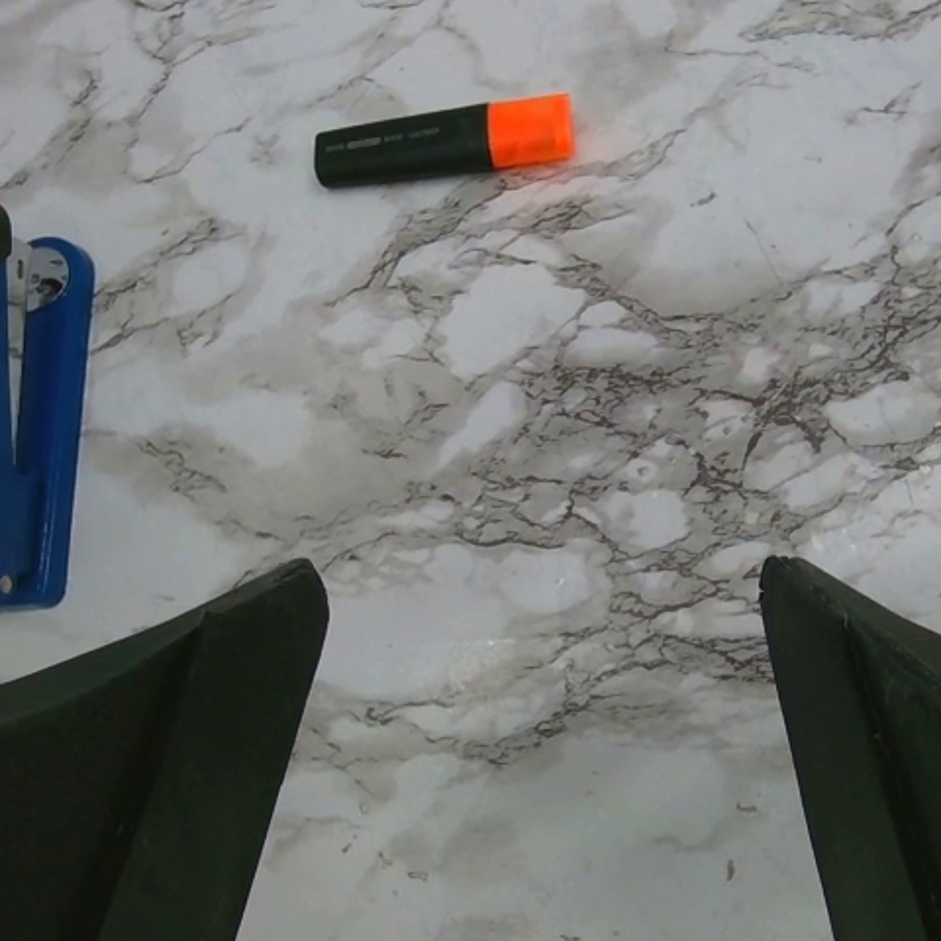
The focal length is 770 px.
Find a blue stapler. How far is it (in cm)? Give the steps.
Position in the image: (16, 298)
Edge pixels: (19, 244), (19, 606)
Size in the image = 606 − 244 = 362 px
Physical size ≈ 13.8 cm
Depth = focal length × physical size / size in the image = 770 × 13.8 / 362 = 29.4 cm
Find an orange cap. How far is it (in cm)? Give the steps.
Position in the image: (530, 128)
Edge pixels: (489, 136), (573, 125)
Size in the image = √((573 − 489)² + (136 − 125)²) = 85 px
Physical size ≈ 3.3 cm
Depth = focal length × physical size / size in the image = 770 × 3.3 / 85 = 29.9 cm
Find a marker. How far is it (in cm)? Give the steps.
Position in the image: (479, 138)
Edge pixels: (313, 160), (570, 126)
Size in the image = √((570 − 313)² + (160 − 126)²) = 259 px
Physical size ≈ 10.5 cm
Depth = focal length × physical size / size in the image = 770 × 10.5 / 259 = 31.2 cm
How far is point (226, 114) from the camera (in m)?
0.332
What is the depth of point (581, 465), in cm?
28.0
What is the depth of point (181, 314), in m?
0.311
